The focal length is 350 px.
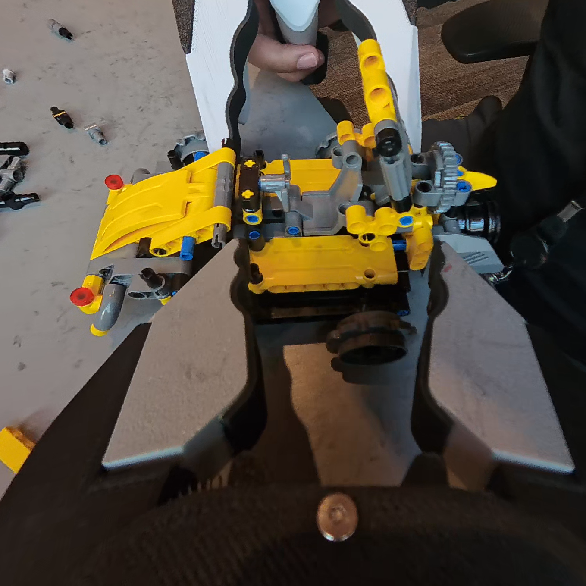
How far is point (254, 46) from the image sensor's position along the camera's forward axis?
0.203 m

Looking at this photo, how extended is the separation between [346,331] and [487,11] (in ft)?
1.497

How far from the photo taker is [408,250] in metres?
0.140

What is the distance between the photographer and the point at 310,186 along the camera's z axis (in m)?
0.165

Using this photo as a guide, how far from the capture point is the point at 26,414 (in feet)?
0.567

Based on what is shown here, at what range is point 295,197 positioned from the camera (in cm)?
15.1

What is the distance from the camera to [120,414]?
74 mm

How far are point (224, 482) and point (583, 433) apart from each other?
0.284 ft

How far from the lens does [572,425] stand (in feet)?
0.197

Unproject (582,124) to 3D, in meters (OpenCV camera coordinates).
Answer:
(0.182, -0.106, 0.189)

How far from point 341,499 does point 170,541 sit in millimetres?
24

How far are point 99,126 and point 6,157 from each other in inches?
2.22

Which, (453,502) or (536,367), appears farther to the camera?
(536,367)

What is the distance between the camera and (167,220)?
14.7 centimetres

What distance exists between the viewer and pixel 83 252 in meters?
0.208

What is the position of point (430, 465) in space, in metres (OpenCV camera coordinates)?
(0.024, 0.029, 0.058)

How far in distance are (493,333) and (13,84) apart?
35.4 centimetres

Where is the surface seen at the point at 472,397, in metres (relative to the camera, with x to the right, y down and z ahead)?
(0.037, 0.021, 0.068)

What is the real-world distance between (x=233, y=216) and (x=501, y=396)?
116 mm

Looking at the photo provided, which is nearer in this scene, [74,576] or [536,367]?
[74,576]
